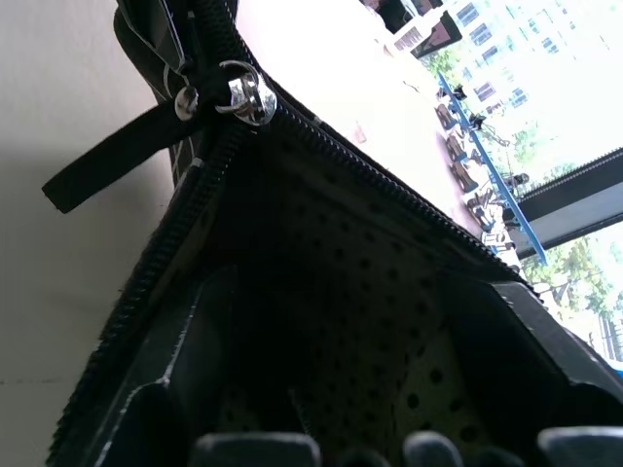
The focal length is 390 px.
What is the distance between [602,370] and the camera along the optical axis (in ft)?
0.187

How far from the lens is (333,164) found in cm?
8.2

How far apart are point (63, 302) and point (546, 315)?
0.434 ft

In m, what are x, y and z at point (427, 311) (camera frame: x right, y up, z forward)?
(0.030, -0.020, 0.096)

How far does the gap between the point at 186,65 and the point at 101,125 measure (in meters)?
0.106

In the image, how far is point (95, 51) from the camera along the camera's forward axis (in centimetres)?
18.3

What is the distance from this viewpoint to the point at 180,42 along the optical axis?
82mm

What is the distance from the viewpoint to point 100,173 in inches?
3.49

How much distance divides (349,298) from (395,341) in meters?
0.018

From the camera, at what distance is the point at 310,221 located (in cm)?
10.2

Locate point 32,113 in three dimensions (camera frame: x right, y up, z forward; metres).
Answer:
(-0.106, 0.046, 0.146)

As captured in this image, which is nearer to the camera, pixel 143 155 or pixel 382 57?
pixel 143 155

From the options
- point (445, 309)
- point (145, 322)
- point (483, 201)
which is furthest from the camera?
point (483, 201)

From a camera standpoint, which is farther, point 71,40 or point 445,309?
point 71,40

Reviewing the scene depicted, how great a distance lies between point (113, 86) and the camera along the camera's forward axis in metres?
0.180

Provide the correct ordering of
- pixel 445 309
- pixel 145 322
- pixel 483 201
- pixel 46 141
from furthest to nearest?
pixel 483 201 > pixel 46 141 > pixel 445 309 > pixel 145 322

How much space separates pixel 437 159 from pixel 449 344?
1.668 ft

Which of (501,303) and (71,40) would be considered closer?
(501,303)

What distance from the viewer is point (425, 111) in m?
0.640

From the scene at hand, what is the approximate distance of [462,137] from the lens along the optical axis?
2.063ft

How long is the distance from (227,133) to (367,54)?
0.532 metres

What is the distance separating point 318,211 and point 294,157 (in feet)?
0.062

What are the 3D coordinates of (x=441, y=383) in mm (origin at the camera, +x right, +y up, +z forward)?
(31, -35, 89)
